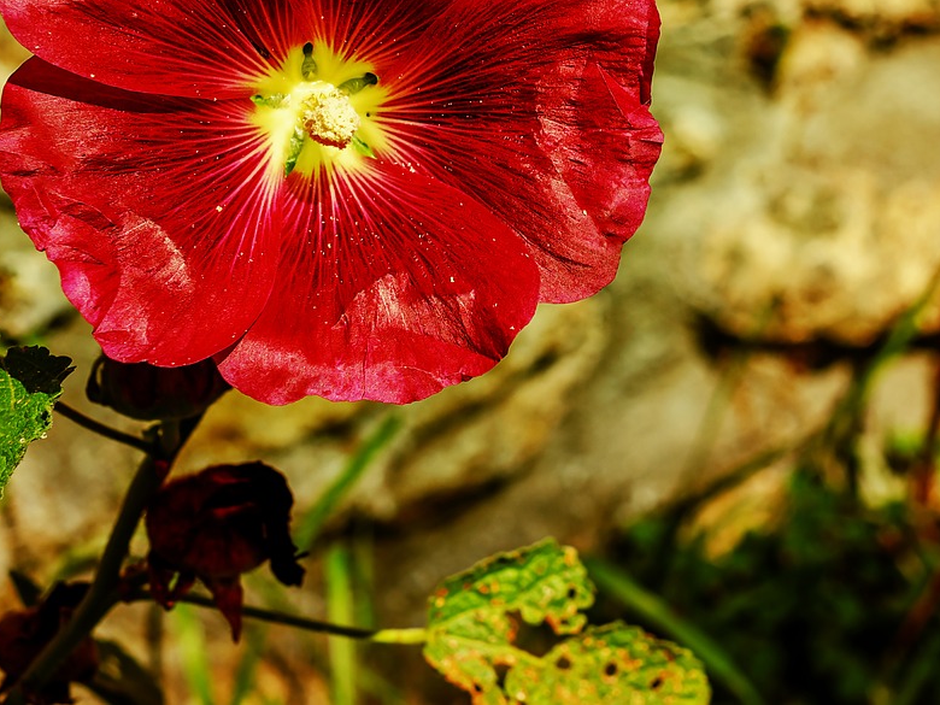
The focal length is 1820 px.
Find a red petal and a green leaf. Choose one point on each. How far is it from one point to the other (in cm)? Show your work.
Red petal: pixel (540, 112), depth ≈ 30.1 cm
Green leaf: pixel (567, 665), depth ≈ 32.6 cm
Difference in the image plane ≈ 9.8 cm
Depth difference = 32.6 − 30.1 = 2.5 cm
Total distance = √(difference in the image plane² + depth difference²) = √(9.8² + 2.5²) = 10.1 cm
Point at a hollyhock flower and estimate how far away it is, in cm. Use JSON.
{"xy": [325, 90], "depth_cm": 31.3}
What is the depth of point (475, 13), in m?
0.297
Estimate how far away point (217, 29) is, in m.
0.296
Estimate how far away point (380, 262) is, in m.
0.299
